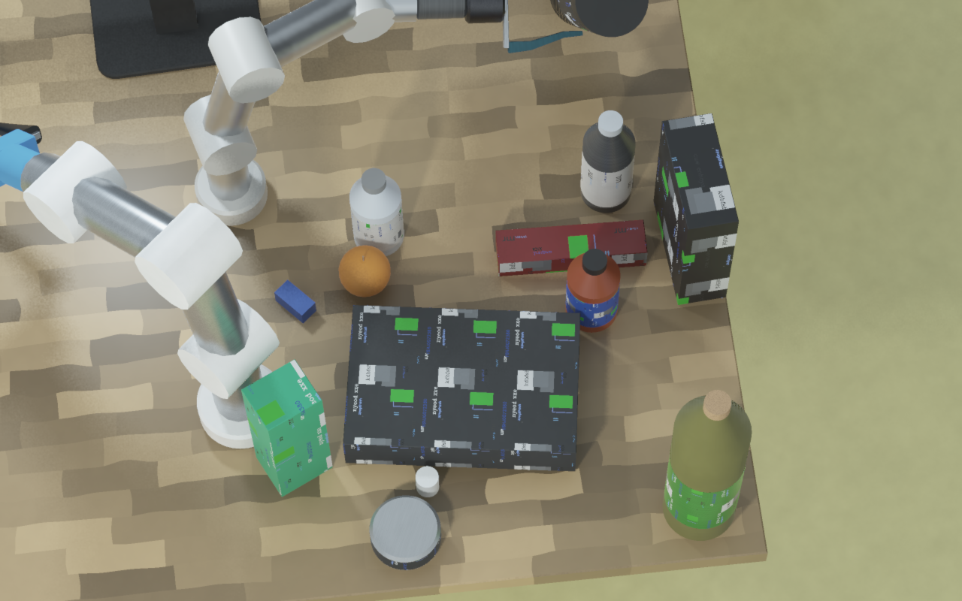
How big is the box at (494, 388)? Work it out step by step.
True size ≈ 27.7 cm
Endpoints: (347, 383), (577, 392)
Size in the image = √((577 - 347)² + (392 - 383)²) = 230 px
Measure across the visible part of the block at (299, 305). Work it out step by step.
True size ≈ 5.4 cm
Endpoints: (279, 288), (311, 315)
Size in the image = √((311 - 279)² + (315 - 288)²) = 42 px
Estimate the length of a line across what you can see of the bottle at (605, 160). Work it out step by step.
True size ≈ 6.4 cm
Endpoints: (582, 159), (633, 163)
Size in the image = √((633 - 582)² + (163 - 159)²) = 51 px
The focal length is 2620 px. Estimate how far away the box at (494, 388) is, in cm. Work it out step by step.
Distance from the camera = focal length × true size / size in the image = 2620 × 27.7 / 230 = 315.5 cm
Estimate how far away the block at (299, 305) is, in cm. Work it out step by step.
Distance from the camera = focal length × true size / size in the image = 2620 × 5.4 / 42 = 336.9 cm
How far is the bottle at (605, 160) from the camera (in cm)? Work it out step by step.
Distance from the camera = focal length × true size / size in the image = 2620 × 6.4 / 51 = 328.8 cm
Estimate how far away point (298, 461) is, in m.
3.098
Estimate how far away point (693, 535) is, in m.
3.114
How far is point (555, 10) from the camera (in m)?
3.318
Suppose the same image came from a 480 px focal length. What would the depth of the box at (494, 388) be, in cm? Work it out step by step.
Distance from the camera = focal length × true size / size in the image = 480 × 27.7 / 230 = 57.8 cm
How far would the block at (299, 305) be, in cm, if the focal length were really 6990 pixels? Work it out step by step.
Distance from the camera = focal length × true size / size in the image = 6990 × 5.4 / 42 = 898.7 cm
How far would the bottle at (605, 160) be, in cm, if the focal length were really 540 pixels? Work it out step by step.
Distance from the camera = focal length × true size / size in the image = 540 × 6.4 / 51 = 67.8 cm
